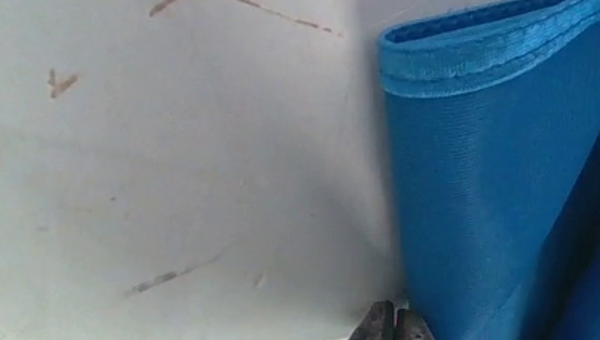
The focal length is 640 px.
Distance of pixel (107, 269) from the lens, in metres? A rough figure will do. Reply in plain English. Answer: Measured from the camera, pixel (107, 269) is 0.11 metres away.
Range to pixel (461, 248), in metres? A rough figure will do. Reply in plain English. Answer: From the lens, pixel (461, 248) is about 0.14 metres away.
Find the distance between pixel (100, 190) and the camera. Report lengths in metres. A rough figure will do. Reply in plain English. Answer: Pixel (100, 190) sits 0.11 metres from the camera.
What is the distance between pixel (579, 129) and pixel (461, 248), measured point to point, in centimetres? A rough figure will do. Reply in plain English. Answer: Taking depth into account, pixel (579, 129) and pixel (461, 248) are 4 centimetres apart.
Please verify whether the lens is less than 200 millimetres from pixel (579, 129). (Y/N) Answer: Y
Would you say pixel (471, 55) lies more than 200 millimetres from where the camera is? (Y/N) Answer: N
